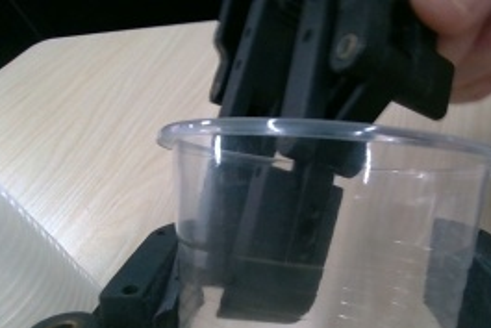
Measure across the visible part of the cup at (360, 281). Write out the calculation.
Actual size ≈ 5.2 cm
Opposite edges: (182, 281), (464, 281)
Apparent size = 464 - 182 = 282 px
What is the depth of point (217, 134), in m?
0.065
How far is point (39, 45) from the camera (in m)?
0.549
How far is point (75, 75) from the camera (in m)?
0.453
